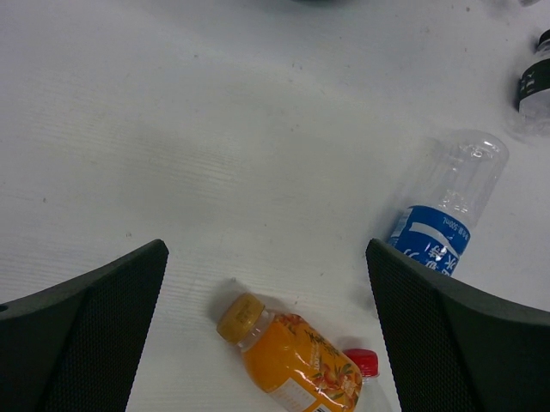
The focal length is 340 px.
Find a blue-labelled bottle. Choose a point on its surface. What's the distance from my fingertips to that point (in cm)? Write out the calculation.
Where the fingertips would meet: at (262, 264), depth: about 14.8 cm
Blue-labelled bottle: at (432, 229), depth: about 30.3 cm
Forward = object depth - fingertip depth = 30.3 - 14.8 = 15.5 cm
Right of the fingertips: about 14.6 cm
Down from the fingertips: about -0.5 cm
Distance = sqrt(forward^2 + right^2 + down^2) = sqrt(15.5^2 + 14.6^2 + (-0.5)^2) = 21.3 cm
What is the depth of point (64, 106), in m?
0.24
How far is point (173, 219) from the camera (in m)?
0.27
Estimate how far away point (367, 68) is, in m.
0.33
